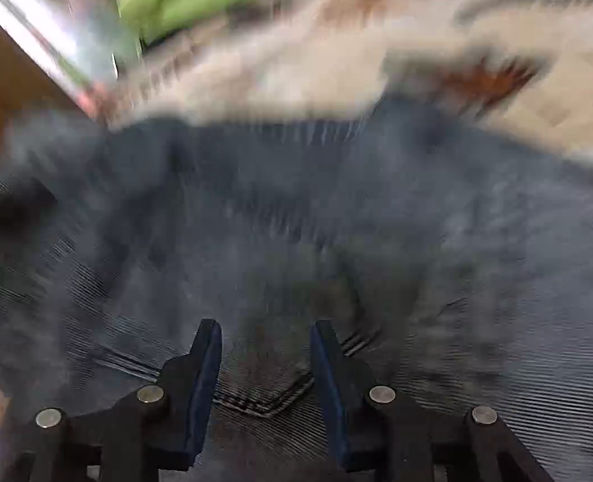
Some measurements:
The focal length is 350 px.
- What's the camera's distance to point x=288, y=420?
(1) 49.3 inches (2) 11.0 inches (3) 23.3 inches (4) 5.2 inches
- (4)
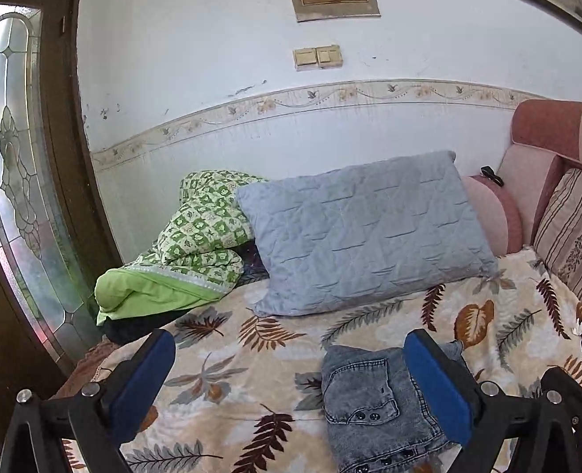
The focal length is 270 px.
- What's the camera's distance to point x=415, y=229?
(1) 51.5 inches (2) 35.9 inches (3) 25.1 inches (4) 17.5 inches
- (3)
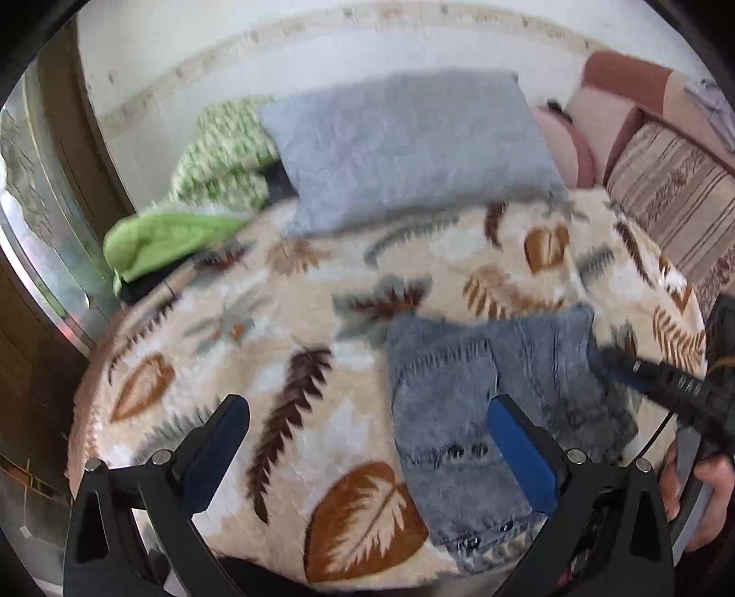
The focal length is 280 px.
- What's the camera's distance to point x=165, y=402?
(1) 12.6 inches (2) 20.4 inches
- (1)
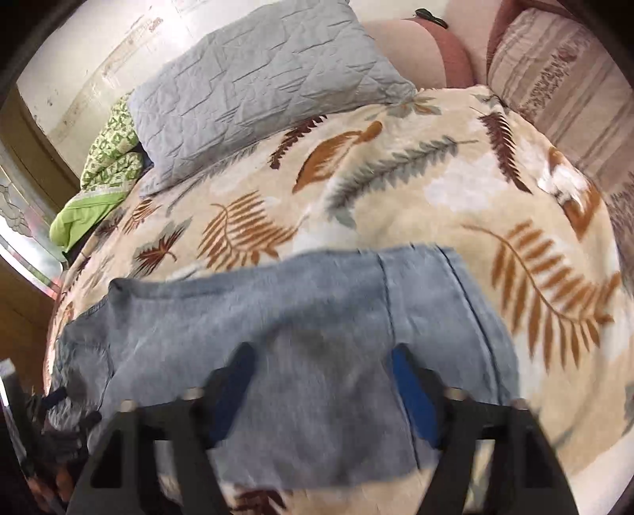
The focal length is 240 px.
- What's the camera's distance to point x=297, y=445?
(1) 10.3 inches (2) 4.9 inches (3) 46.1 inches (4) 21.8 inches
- (2)
